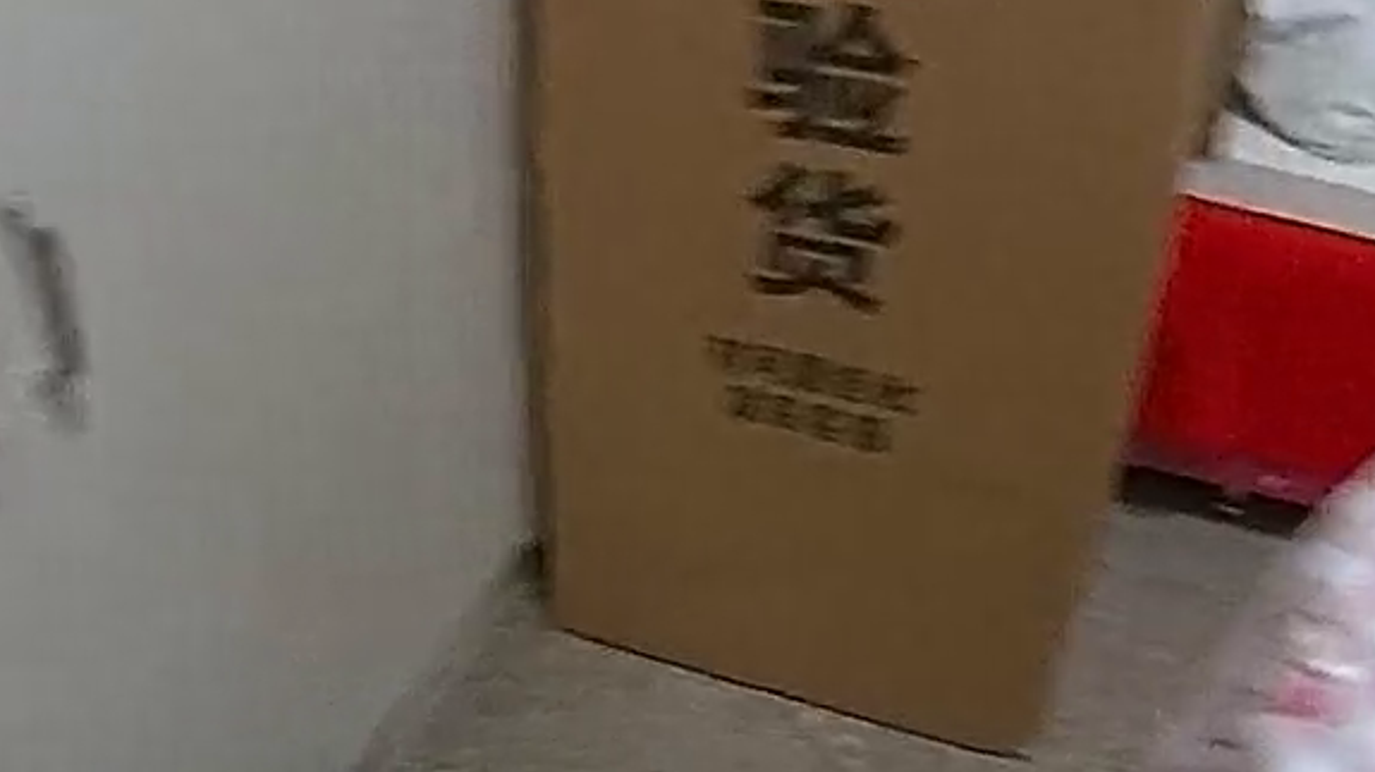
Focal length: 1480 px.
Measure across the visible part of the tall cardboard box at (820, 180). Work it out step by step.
Actual span: about 44.3 cm
Endpoints: (536, 153), (1171, 215)
Apparent span = sqrt((1171 - 536)^2 + (215 - 153)^2) = 638 px
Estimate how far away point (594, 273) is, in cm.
106.2
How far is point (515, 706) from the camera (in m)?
1.213
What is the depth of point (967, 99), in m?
0.906
